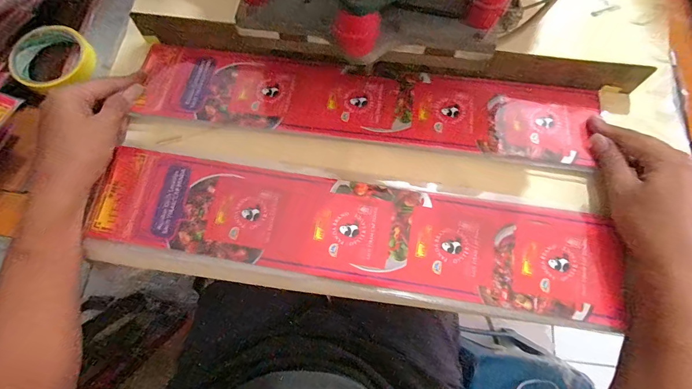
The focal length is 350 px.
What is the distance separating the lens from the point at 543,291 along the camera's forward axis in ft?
1.148

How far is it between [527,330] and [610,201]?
3.056ft

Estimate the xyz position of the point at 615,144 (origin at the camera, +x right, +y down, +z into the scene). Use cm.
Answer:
(27.5, -5.1, 36.1)

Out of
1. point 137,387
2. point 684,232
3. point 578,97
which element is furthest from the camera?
point 578,97

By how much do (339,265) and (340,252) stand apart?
0.043ft

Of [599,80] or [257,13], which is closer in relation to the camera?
[257,13]

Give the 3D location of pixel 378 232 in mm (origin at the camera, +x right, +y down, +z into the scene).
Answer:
(34, 40, 369)

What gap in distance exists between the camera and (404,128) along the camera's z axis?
40.7cm

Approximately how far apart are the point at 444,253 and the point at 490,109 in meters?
0.176

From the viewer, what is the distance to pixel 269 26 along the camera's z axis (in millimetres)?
370

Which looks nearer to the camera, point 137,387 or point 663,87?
point 137,387

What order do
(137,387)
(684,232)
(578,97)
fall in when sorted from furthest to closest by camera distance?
1. (578,97)
2. (137,387)
3. (684,232)

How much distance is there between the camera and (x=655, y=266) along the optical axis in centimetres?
31.8

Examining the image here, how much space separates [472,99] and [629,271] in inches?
9.21

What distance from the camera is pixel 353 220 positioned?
374 mm

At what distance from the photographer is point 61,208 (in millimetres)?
336

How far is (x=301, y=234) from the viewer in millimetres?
374

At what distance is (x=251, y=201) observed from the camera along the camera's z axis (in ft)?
1.269

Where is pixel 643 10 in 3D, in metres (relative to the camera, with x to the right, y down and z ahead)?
(0.367, -0.227, 0.437)

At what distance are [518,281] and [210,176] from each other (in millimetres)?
344

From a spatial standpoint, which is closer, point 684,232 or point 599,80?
point 684,232

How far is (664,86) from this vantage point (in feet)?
1.378

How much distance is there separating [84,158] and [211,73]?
0.558 ft
